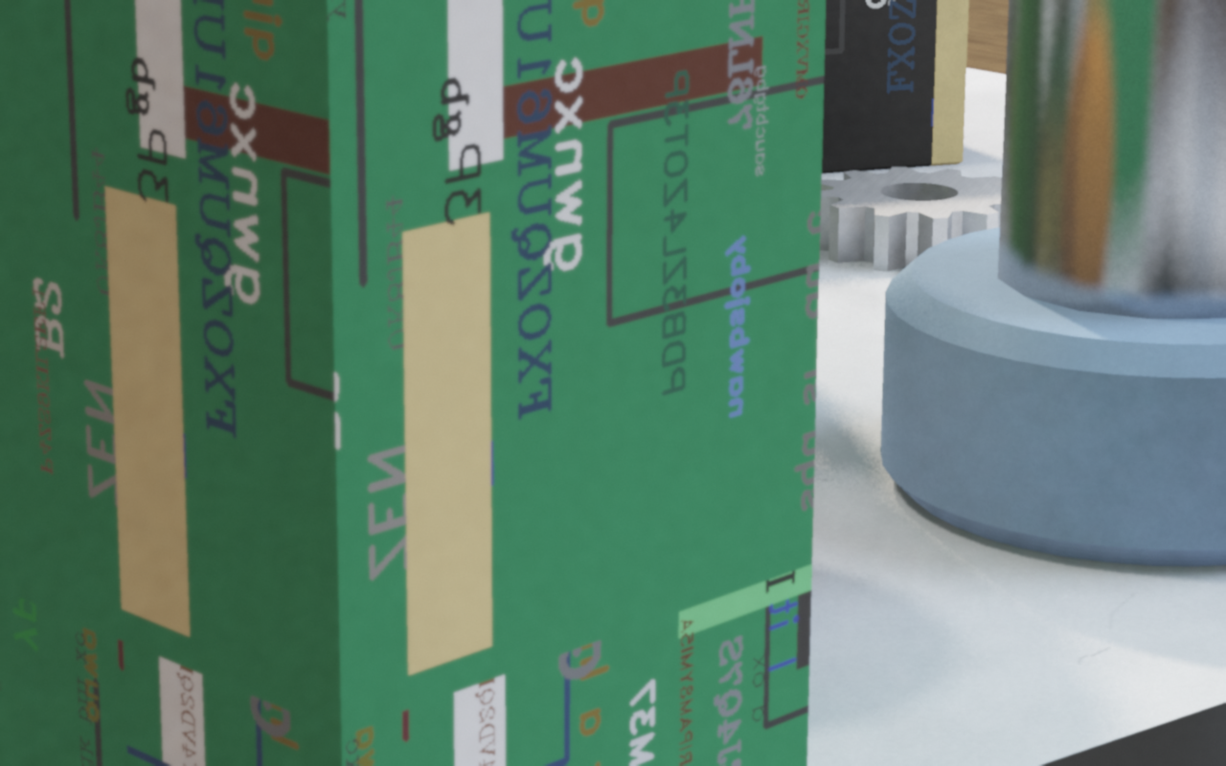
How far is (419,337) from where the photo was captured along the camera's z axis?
0.282m

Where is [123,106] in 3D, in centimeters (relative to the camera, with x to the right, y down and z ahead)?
(-4.2, -2.4, 28.9)

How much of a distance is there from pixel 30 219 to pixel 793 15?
72 mm

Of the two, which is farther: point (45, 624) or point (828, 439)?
point (828, 439)

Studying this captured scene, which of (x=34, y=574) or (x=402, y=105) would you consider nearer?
(x=402, y=105)

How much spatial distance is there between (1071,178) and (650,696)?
0.711ft

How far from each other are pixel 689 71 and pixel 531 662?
0.055 m

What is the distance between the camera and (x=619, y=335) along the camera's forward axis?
0.983ft

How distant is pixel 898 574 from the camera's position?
1.649 feet

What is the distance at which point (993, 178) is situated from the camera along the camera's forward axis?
701 millimetres

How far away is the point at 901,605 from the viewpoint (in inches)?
19.28

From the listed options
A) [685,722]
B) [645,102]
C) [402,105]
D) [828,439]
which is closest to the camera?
[402,105]

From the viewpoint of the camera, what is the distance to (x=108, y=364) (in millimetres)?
298

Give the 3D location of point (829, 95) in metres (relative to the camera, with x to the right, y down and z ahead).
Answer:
(0.049, -0.065, 0.749)

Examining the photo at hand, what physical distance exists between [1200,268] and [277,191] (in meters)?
0.260

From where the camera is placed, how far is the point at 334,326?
27.5cm

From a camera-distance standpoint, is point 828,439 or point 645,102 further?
point 828,439

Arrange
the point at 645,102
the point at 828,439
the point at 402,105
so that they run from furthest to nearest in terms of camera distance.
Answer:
the point at 828,439 → the point at 645,102 → the point at 402,105

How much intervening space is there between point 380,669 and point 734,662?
0.046 m

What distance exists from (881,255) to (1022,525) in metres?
0.171

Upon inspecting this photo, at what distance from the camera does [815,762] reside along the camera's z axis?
43.4 cm

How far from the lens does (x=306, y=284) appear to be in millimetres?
276

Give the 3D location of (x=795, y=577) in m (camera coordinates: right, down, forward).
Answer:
(0.018, 0.019, 0.325)
